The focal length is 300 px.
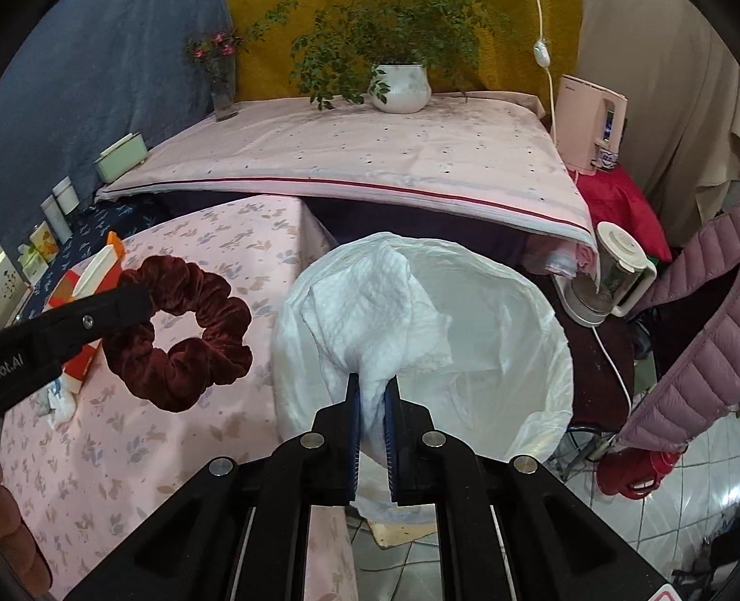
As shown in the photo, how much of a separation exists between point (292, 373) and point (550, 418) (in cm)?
20.1

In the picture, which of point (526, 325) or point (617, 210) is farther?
point (617, 210)

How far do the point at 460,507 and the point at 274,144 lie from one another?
663 mm

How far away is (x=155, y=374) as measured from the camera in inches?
3.89

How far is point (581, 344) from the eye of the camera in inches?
20.79

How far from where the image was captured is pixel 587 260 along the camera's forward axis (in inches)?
13.57

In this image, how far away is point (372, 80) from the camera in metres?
0.58

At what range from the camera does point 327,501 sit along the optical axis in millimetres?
65

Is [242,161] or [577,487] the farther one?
[577,487]

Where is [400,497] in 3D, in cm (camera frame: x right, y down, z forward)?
(0.8, 5.1, 6.5)

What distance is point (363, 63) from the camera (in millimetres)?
608

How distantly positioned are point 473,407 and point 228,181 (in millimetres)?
562

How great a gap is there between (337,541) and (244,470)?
22.1 centimetres

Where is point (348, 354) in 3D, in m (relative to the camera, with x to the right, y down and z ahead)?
(-0.010, 0.024, 0.128)

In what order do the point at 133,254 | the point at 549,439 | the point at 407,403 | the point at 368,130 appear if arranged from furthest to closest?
the point at 368,130, the point at 133,254, the point at 549,439, the point at 407,403

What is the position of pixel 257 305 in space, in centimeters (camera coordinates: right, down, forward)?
(-11.6, 0.5, 29.0)

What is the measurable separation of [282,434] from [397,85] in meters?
0.74

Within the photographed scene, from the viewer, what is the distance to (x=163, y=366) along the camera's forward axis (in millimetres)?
102

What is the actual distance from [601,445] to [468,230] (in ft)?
2.97

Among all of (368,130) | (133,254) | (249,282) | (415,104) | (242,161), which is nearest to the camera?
(249,282)

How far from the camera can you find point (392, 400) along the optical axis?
0.10 meters

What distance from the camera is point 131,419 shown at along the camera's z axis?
208mm

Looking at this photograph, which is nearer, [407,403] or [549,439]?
[407,403]
